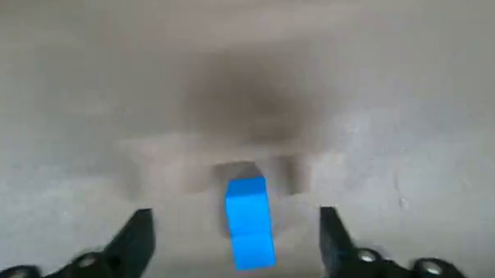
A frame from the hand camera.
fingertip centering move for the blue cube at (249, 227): 0.5 cm right and 0.1 cm down.
